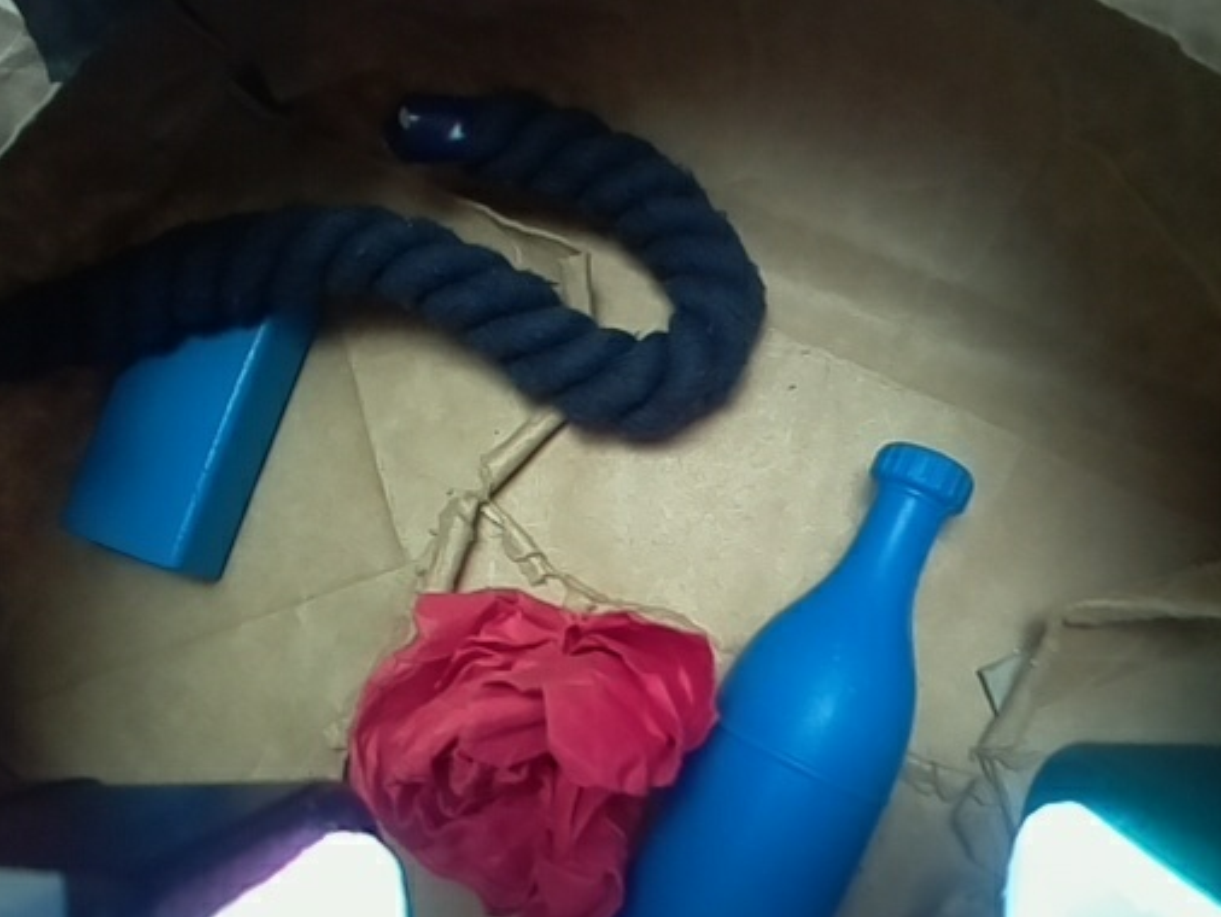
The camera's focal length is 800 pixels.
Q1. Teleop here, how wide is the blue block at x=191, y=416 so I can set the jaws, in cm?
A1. 3.3

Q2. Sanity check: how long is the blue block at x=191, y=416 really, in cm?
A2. 4.7

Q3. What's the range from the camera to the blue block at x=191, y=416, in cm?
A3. 15.3

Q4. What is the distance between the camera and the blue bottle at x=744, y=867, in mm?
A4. 118

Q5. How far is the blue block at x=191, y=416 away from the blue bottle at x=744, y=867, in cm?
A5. 13.3

